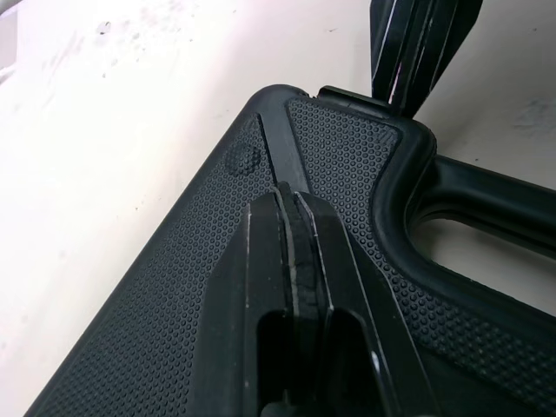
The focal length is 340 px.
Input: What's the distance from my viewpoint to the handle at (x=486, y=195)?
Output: around 0.106 m
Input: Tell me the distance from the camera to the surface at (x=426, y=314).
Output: around 0.081 m
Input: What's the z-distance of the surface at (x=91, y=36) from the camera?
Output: around 0.370 m
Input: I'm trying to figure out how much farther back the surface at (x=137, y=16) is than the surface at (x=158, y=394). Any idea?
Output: around 0.256 m
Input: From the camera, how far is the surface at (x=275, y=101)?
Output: around 0.131 m
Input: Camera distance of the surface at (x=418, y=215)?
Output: around 0.112 m
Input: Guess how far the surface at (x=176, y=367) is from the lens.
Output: around 0.094 m
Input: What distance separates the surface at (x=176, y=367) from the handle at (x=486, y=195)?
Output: around 0.107 m
